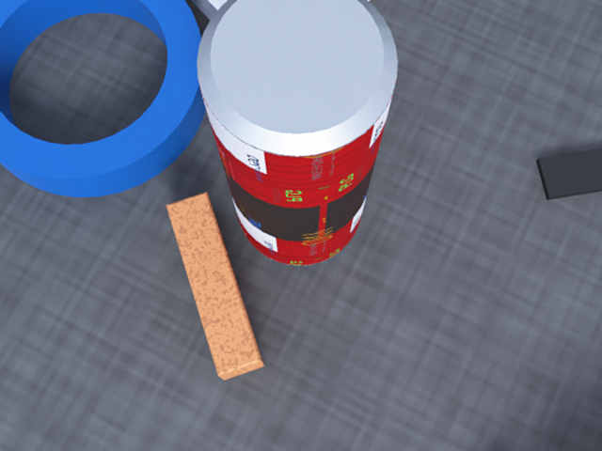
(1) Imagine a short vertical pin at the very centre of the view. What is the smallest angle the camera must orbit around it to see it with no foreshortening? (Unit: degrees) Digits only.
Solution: 74
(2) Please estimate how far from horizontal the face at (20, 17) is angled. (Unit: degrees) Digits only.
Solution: 90
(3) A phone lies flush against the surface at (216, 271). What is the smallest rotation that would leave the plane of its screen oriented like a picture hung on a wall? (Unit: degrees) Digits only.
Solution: 90
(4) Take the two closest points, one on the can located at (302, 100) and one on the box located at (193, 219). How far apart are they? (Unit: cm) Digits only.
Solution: 0.9
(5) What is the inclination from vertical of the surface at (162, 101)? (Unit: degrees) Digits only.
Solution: 90
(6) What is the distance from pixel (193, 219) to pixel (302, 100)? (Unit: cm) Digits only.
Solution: 11.9
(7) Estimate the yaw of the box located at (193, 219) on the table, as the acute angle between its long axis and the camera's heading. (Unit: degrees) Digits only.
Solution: 18
